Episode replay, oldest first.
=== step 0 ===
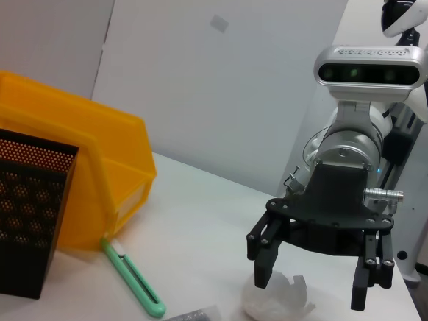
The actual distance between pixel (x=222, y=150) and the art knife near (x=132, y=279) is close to 47.8 cm.
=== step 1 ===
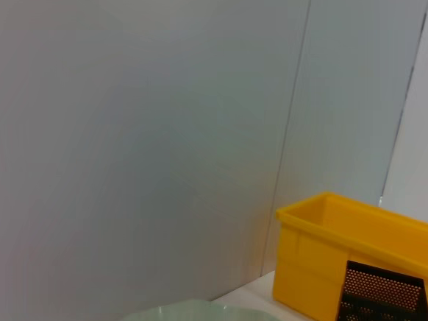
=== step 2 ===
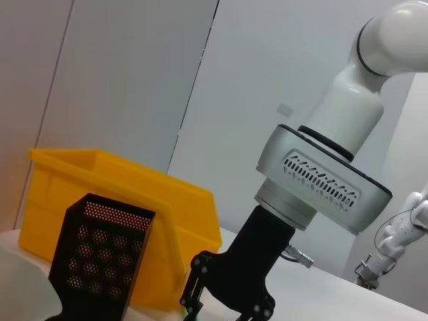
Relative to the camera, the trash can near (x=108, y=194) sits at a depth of 47.8 cm.
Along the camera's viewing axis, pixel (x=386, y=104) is 83.1 cm out.
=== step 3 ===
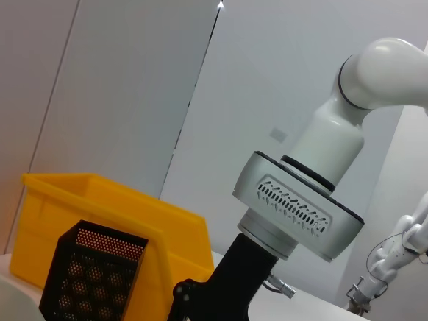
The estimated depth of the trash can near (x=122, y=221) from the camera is 46.8 cm.
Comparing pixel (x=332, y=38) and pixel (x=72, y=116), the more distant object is pixel (x=332, y=38).
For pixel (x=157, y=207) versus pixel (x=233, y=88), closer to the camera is pixel (x=157, y=207).
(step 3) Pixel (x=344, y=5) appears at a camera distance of 86.0 cm.
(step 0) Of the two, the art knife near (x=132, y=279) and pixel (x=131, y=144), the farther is pixel (x=131, y=144).
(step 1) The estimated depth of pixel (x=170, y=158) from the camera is 42.8 cm.
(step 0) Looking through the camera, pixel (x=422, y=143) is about 191.0 cm away.
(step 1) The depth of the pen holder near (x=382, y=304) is 37.9 cm.
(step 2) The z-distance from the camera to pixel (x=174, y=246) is 45.8 cm.
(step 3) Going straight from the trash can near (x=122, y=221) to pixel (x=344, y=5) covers 63.3 cm.
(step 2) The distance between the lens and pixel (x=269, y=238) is 40.0 cm.
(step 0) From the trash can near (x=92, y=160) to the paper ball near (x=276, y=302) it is 21.5 cm.
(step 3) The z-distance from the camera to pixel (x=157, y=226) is 59.5 cm.
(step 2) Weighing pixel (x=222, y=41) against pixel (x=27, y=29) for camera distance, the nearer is pixel (x=27, y=29).
